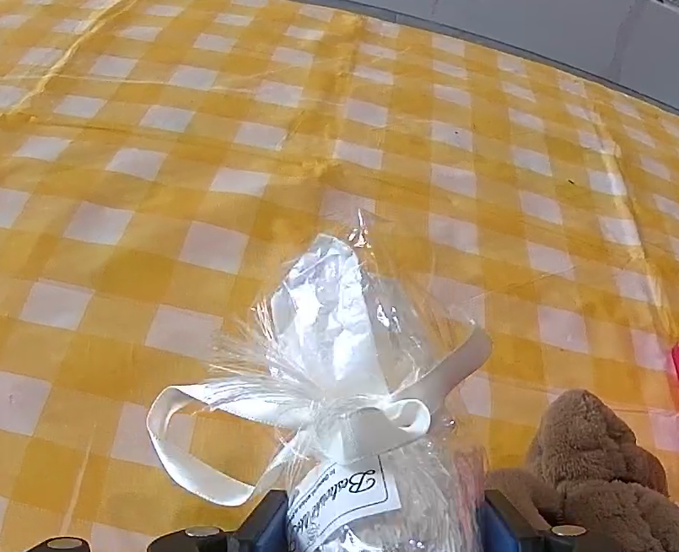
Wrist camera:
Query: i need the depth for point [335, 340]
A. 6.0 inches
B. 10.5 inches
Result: A. 6.0 inches
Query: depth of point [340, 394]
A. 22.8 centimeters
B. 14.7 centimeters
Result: B. 14.7 centimeters
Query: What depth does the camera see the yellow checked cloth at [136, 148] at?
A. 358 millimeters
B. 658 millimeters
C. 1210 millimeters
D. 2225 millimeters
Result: A. 358 millimeters
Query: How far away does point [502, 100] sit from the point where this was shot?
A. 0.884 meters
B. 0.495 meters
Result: B. 0.495 meters
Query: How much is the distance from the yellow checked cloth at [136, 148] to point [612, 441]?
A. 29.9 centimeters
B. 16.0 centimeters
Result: A. 29.9 centimeters
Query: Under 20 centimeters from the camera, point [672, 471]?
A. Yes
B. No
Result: B. No
